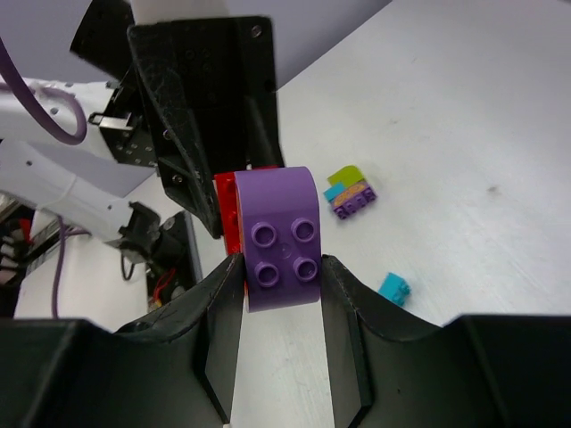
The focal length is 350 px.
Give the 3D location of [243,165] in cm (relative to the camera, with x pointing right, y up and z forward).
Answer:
(-2.7, 3.3, 24.4)

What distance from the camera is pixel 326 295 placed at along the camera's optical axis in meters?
0.121

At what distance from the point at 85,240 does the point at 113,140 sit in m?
0.689

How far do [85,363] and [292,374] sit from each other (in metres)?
0.452

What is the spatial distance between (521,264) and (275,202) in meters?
0.356

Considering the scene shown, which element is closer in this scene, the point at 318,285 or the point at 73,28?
the point at 318,285

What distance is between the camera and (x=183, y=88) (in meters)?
0.192

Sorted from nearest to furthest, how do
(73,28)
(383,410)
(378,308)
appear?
(383,410)
(378,308)
(73,28)

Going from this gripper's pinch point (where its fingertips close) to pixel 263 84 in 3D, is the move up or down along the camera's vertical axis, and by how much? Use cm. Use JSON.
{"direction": "up", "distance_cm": 9.7}

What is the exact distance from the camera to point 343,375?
0.086 metres

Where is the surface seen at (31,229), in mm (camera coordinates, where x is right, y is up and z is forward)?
(-782, -53, 1084)

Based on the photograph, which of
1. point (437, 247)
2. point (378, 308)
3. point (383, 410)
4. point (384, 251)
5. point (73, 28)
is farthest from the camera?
point (73, 28)

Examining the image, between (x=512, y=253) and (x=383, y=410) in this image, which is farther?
(x=512, y=253)

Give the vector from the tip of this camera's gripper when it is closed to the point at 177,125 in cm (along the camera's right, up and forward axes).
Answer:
(-5.6, 6.7, 3.9)

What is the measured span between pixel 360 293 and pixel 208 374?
0.146 ft

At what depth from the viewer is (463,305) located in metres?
0.384

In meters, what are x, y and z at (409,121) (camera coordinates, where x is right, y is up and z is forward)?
(0.198, 0.141, 0.543)

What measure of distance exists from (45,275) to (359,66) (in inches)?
36.63

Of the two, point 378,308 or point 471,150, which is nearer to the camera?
point 378,308

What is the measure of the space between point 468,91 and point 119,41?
475 mm

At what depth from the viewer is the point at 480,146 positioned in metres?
0.462

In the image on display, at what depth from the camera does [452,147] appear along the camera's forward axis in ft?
1.584

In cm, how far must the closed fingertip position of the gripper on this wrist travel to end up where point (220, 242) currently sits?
49.6

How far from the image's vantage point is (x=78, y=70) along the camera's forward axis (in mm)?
661

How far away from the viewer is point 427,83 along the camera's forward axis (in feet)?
1.841

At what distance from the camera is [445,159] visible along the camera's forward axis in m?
0.480

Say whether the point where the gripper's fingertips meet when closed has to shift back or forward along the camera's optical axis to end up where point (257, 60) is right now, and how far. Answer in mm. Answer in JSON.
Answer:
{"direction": "forward", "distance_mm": 58}
